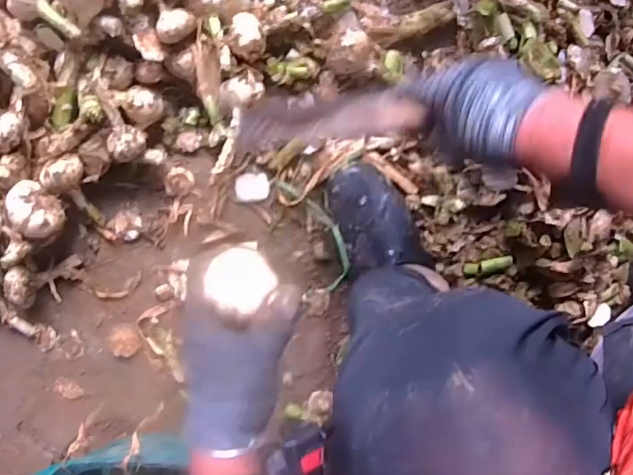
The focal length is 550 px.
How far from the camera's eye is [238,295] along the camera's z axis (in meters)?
0.34

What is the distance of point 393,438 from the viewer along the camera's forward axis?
20.9 centimetres

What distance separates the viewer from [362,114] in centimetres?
43.5

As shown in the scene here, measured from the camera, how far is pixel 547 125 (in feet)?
1.20

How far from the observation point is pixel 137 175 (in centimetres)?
59.2

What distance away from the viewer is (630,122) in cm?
32.3
